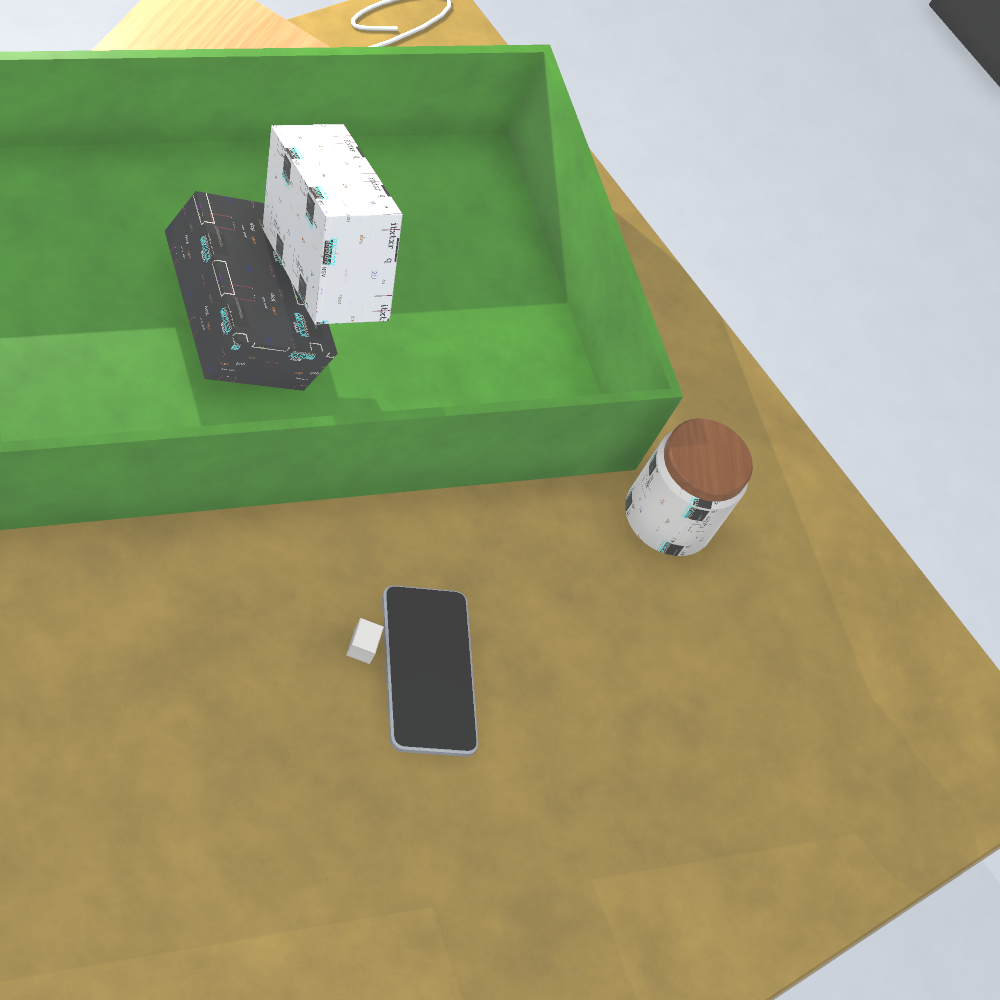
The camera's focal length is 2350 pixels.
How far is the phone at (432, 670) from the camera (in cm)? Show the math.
Real size ~ 7.5 cm
Opposite edges: (386, 673), (472, 668)
Apparent size = sqrt((472 - 386)**2 + (673 - 668)**2) = 86 px
Distance = focal length * real size / apparent size = 2350 * 7.5 / 86 = 204.9 cm
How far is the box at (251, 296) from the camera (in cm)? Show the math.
Real size ~ 17.4 cm
Opposite edges: (224, 196), (276, 387)
Apparent size = sqrt((276 - 224)**2 + (387 - 196)**2) = 198 px
Distance = focal length * real size / apparent size = 2350 * 17.4 / 198 = 206.5 cm
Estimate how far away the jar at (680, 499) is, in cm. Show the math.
Real size ~ 12.7 cm
Opposite edges: (650, 546), (728, 428)
Apparent size = sqrt((728 - 650)**2 + (546 - 428)**2) = 141 px
Distance = focal length * real size / apparent size = 2350 * 12.7 / 141 = 211.7 cm
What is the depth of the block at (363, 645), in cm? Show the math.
Real size ~ 3.2 cm
Opposite edges: (359, 659), (371, 622)
Apparent size = sqrt((371 - 359)**2 + (659 - 622)**2) = 39 px
Distance = focal length * real size / apparent size = 2350 * 3.2 / 39 = 192.8 cm
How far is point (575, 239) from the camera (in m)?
2.184
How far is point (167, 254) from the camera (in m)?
2.098
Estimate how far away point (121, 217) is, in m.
2.104
